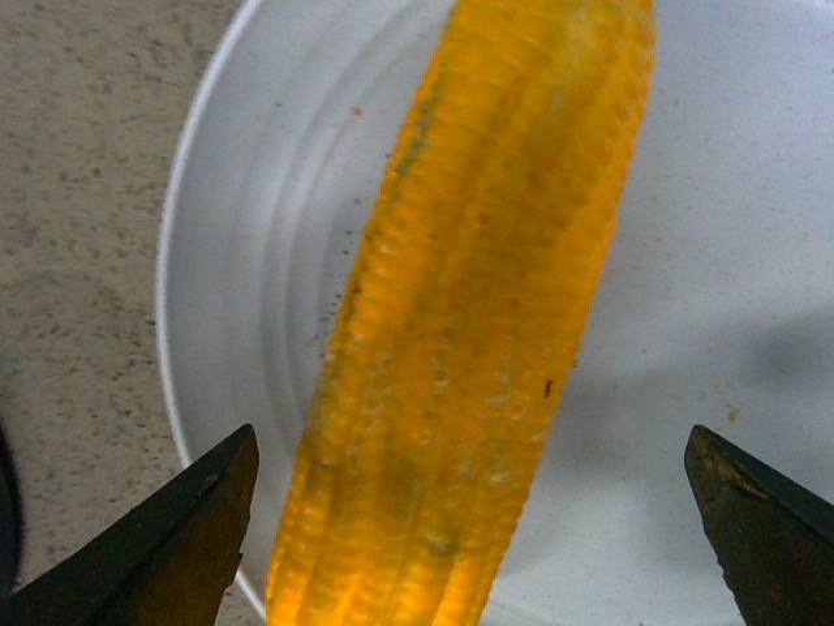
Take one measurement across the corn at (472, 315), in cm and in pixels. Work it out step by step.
Actual size ~ 4.4 cm
Edges: (349, 278), (577, 347)
Apparent size = sqrt((577 - 349)**2 + (347 - 278)**2) = 238 px
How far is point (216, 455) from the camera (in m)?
0.087
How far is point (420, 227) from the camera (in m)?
0.088
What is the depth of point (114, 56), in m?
0.152
